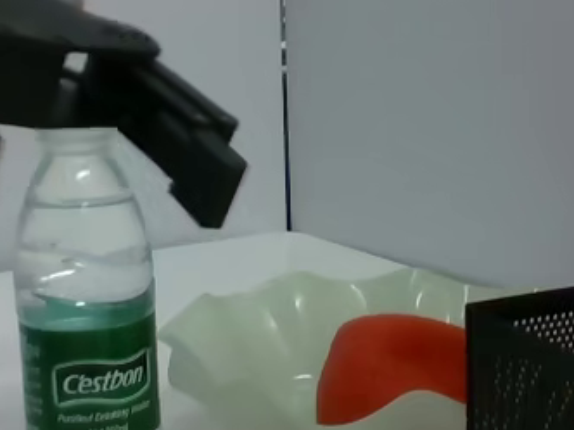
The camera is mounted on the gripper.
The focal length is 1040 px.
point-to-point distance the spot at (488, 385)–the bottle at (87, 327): 17.3 centimetres
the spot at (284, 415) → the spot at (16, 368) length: 27.5 centimetres
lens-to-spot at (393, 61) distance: 86.0 centimetres
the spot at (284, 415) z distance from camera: 42.1 centimetres
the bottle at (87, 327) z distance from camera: 43.2 centimetres
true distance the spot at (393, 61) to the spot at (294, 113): 16.4 centimetres
